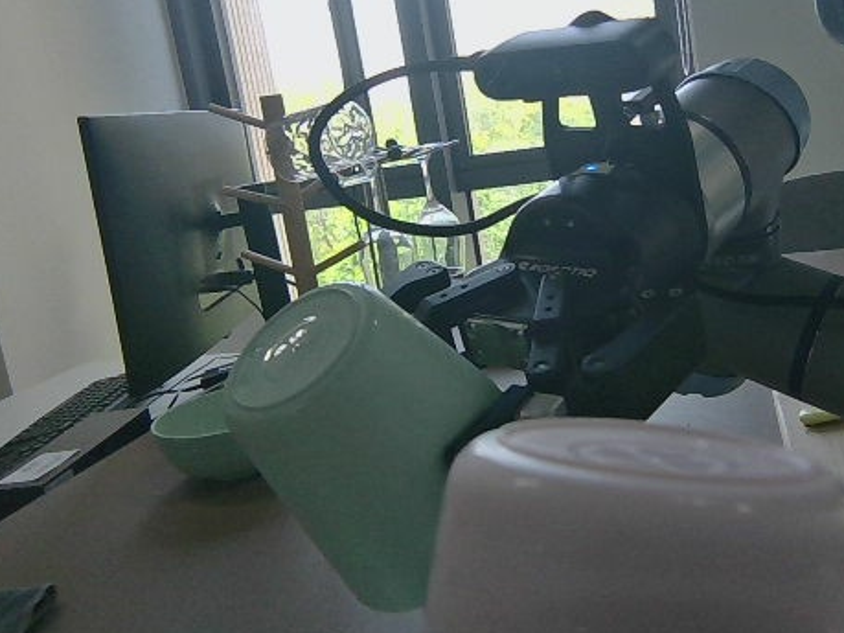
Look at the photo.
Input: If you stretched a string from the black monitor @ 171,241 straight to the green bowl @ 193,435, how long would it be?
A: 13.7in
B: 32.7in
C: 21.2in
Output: A
